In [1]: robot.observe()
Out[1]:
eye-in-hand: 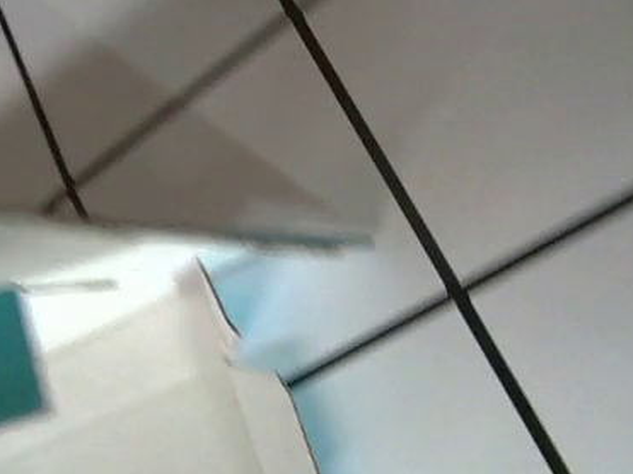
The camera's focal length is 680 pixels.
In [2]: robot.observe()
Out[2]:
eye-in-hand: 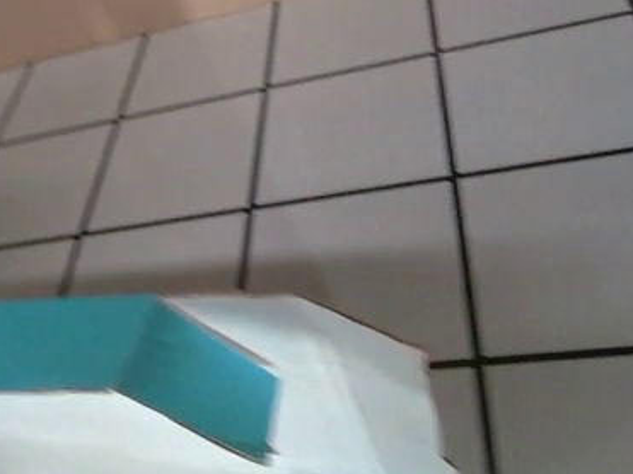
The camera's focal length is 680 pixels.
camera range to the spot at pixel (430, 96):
36.8 cm.
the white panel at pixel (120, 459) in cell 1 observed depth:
21.6 cm.
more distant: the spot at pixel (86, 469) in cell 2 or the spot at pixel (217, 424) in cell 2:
The spot at pixel (86, 469) in cell 2.
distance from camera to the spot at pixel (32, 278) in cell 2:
34.9 cm.
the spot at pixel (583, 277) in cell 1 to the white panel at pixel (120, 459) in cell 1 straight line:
15.2 cm.
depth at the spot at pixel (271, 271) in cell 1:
20.5 cm.
